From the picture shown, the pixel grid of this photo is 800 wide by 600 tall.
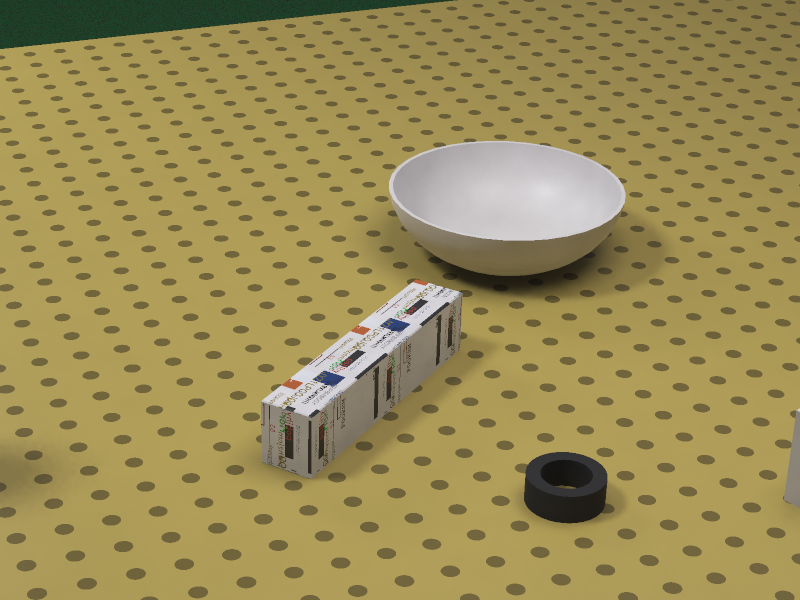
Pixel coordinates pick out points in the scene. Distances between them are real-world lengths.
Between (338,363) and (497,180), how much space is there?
351 millimetres

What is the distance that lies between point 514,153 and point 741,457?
39.2 centimetres

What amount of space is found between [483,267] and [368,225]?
0.142m

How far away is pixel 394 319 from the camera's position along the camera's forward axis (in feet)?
4.282

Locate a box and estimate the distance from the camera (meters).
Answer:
[360, 378], 1.239 meters

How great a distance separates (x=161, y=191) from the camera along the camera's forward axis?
1.580 meters

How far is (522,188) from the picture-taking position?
155.2 centimetres

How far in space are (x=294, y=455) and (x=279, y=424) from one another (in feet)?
0.071

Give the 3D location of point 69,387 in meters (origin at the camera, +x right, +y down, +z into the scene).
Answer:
(-0.219, 0.058, 1.306)

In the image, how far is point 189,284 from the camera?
1440mm

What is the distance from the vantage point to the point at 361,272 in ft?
4.802

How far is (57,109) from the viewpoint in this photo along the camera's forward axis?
1.723m

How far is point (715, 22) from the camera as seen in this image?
1965 millimetres

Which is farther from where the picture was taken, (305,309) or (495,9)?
(495,9)

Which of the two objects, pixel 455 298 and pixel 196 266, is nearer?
pixel 455 298

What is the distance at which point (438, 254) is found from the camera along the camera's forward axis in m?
1.441

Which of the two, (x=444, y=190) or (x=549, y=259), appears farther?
(x=444, y=190)

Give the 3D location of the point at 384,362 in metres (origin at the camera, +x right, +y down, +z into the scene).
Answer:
(-0.010, 0.040, 1.263)
